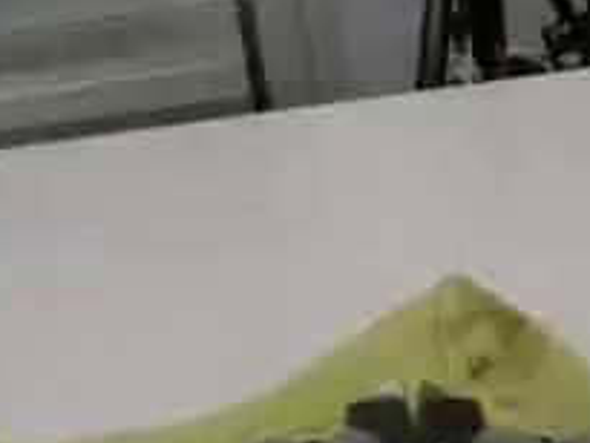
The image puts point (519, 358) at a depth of 0.286 m.
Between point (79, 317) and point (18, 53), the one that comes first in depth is point (79, 317).
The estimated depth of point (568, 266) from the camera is 0.367 m.
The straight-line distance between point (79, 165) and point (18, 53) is 0.775 m.
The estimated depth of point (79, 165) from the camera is 0.604 m.
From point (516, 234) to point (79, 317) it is 0.186 m.
